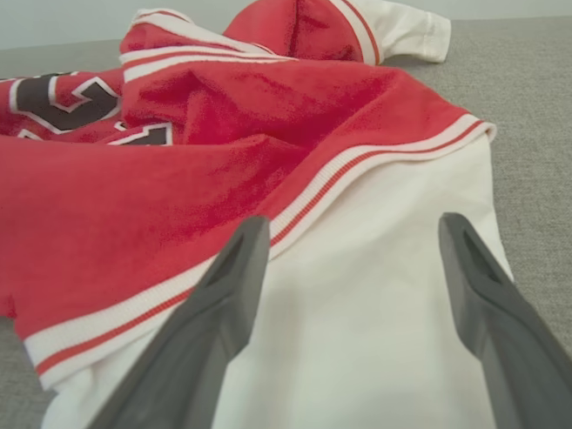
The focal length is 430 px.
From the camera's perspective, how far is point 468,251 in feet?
0.305

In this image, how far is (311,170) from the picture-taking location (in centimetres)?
15.6

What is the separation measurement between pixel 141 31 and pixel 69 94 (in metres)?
0.046

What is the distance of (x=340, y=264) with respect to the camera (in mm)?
137

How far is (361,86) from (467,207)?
6.5 cm

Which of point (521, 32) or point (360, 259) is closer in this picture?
point (360, 259)

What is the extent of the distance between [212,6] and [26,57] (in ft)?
0.791

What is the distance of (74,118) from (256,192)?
0.382ft

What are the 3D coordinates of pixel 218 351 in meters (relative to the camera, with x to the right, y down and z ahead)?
(-0.012, 0.026, 0.083)

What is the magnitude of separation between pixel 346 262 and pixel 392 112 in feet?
0.210

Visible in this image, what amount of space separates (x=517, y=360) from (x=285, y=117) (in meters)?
0.128

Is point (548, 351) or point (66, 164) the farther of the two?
point (66, 164)

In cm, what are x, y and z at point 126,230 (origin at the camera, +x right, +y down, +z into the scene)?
(-5.4, 0.5, 15.9)

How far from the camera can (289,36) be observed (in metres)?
0.221

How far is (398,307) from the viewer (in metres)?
0.130

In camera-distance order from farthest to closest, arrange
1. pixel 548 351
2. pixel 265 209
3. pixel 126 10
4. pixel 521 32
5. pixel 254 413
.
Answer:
1. pixel 126 10
2. pixel 521 32
3. pixel 265 209
4. pixel 254 413
5. pixel 548 351

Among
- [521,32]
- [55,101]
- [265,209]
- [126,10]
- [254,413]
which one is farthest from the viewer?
[126,10]

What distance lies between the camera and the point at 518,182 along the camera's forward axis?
16.4 cm

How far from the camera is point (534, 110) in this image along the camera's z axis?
0.654 ft

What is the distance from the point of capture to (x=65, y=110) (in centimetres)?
22.5

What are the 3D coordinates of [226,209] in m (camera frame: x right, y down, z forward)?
(-0.021, -0.002, 0.161)

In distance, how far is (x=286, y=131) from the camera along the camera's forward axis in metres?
0.172

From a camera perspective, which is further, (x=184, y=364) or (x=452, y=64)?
(x=452, y=64)
